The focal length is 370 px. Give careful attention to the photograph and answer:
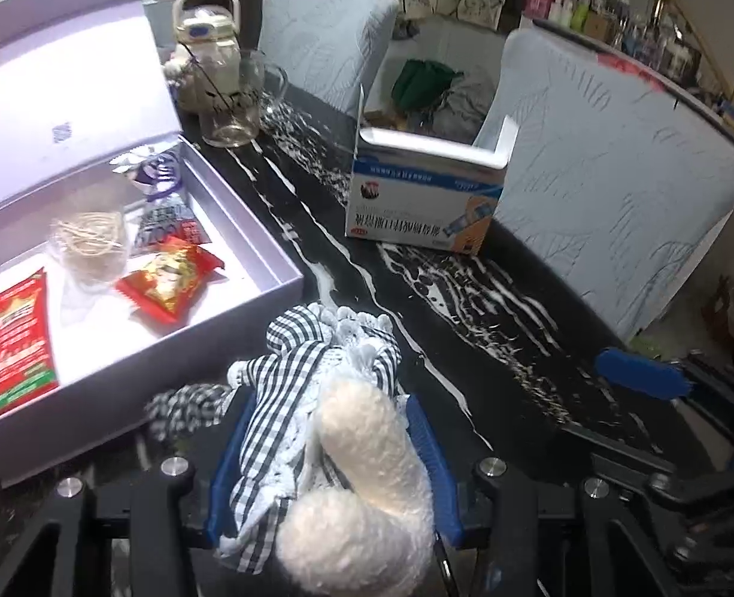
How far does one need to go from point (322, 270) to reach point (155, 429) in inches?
6.44

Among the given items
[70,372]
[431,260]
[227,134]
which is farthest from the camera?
[227,134]

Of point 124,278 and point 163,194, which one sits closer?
point 124,278

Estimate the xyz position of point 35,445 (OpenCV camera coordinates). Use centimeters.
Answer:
(-16.9, 7.7, 11.9)

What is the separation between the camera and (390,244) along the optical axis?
1.001ft

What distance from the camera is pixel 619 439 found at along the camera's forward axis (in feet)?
0.69

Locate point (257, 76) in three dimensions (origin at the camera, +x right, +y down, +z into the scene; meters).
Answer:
(-0.115, -0.248, 0.342)

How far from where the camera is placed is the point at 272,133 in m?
0.42

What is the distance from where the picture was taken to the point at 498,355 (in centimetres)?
24.5

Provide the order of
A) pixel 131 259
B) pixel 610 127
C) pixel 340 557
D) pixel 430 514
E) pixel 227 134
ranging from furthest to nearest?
pixel 610 127 > pixel 227 134 > pixel 131 259 > pixel 430 514 > pixel 340 557

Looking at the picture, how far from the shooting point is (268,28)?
0.66m

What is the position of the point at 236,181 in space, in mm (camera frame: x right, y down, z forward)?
(-130, -119, 340)

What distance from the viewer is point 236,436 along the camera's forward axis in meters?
0.09

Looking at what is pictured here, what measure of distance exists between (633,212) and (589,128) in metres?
0.14

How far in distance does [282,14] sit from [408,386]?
828 mm

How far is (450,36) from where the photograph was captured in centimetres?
183.8

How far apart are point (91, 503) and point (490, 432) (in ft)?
0.67

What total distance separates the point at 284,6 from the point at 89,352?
81.7 centimetres

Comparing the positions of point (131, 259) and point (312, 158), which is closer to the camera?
point (131, 259)

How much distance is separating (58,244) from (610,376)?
0.37 metres

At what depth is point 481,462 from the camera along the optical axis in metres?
0.08

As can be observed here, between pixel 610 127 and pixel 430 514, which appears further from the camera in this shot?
pixel 610 127

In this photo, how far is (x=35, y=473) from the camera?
0.417 feet
